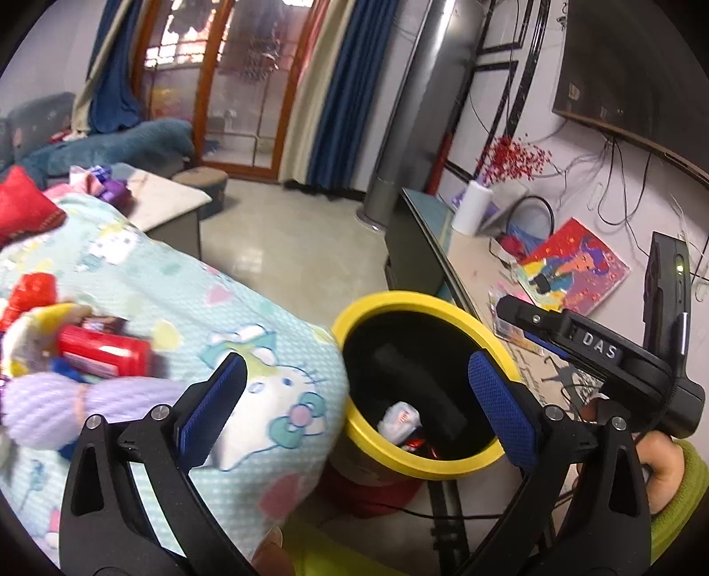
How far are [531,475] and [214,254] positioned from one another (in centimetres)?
134.3

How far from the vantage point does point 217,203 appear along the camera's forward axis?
4.662 ft

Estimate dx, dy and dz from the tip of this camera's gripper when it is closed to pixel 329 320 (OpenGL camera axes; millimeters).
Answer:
(-96, -112, -924)

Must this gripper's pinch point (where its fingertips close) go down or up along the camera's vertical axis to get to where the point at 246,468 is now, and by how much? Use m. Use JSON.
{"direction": "down", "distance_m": 0.075}

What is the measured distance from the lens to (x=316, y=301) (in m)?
1.12

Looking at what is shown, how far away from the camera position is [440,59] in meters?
1.16

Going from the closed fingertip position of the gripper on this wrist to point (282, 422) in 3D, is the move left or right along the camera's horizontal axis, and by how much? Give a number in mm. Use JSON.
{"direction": "left", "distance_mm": 47}

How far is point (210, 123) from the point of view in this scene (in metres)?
1.83

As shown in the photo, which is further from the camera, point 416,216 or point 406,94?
point 406,94

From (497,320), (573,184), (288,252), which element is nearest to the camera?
(497,320)

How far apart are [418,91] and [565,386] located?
1.62 metres

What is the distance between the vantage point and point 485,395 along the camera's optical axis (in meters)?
0.09

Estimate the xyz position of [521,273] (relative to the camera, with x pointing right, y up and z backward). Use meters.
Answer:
(0.532, 0.028, -0.750)

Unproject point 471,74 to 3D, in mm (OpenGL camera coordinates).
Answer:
(779, 1379, -1291)

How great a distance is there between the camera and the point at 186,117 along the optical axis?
1718 mm

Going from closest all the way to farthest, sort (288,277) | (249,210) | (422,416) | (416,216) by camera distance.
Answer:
(422,416) < (416,216) < (288,277) < (249,210)

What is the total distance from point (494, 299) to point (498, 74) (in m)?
1.39

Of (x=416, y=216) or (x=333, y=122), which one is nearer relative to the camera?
(x=416, y=216)

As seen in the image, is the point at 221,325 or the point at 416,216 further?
the point at 416,216

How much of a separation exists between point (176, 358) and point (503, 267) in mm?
900

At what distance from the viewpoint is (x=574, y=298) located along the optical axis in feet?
1.84

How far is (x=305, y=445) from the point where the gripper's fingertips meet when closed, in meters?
0.08

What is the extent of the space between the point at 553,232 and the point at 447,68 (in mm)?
1228

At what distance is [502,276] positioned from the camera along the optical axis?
2.454ft

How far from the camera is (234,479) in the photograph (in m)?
0.12

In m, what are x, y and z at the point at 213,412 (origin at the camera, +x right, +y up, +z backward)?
(-0.047, -0.044, -0.076)

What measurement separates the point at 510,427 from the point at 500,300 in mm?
129
